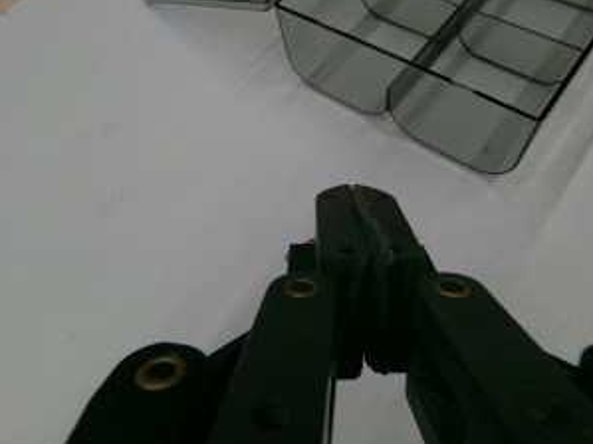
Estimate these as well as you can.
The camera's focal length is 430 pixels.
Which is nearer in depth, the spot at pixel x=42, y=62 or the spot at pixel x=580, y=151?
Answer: The spot at pixel x=580, y=151
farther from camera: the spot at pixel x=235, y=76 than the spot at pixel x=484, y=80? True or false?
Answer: True
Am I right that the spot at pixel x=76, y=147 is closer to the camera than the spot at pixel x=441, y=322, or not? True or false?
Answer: False
